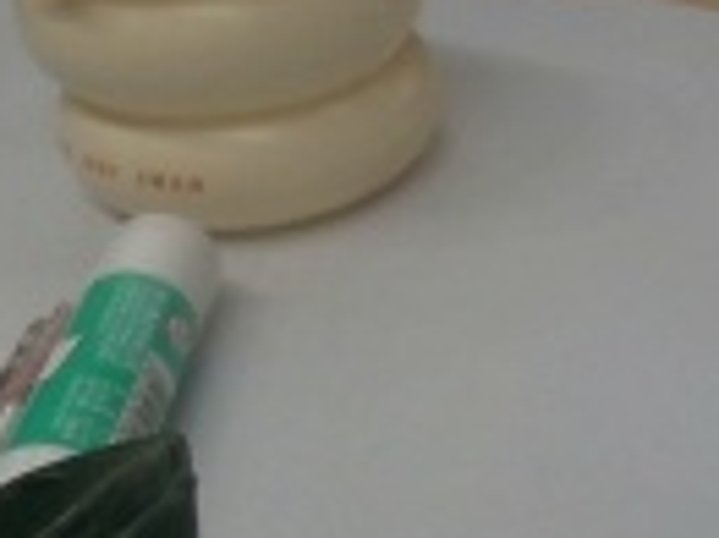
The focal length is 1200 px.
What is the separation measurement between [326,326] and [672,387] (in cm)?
8.6

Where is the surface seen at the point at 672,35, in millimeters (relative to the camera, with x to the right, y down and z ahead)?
(107, -81, 409)

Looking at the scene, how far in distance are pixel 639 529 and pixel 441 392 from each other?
0.062 meters

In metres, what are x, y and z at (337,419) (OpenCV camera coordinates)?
(-0.004, 0.033, 0.264)

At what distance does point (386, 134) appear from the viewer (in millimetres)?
331

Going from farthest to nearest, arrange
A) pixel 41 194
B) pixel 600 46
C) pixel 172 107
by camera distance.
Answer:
pixel 600 46, pixel 41 194, pixel 172 107

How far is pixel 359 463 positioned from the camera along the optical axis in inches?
9.91

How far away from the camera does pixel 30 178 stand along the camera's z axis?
0.381 metres

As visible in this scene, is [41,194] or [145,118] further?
[41,194]

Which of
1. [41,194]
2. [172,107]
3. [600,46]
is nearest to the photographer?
[172,107]

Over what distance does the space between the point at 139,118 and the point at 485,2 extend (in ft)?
0.579

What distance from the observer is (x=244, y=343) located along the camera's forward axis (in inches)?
11.62

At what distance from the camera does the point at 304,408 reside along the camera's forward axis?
0.270m

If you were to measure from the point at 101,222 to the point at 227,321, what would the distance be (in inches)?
2.62

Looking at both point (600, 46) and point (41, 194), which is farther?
point (600, 46)

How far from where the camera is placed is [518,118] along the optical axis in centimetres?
37.3

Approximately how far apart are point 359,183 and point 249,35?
0.049m

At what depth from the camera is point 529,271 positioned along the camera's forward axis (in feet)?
0.989

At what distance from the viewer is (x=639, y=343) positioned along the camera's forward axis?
0.884 feet

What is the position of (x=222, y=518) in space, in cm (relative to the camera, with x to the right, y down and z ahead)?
(-2.6, 5.0, 24.5)

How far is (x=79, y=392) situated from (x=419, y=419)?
66 millimetres

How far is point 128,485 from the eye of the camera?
0.078 m

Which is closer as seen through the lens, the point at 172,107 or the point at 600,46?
the point at 172,107
